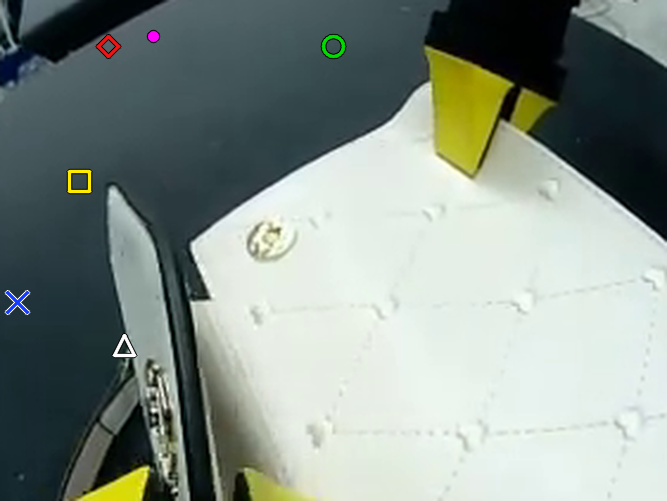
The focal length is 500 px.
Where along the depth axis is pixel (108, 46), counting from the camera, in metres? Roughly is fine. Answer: 0.52
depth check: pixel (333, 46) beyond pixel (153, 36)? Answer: no
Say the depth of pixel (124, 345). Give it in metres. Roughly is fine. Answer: 0.21
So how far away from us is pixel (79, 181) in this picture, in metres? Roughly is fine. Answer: 0.32
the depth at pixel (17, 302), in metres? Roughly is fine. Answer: 0.25
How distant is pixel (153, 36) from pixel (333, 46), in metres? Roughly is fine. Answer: 0.24
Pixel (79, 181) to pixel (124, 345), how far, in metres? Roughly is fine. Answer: 0.17
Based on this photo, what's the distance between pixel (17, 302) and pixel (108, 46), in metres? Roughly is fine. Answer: 0.39
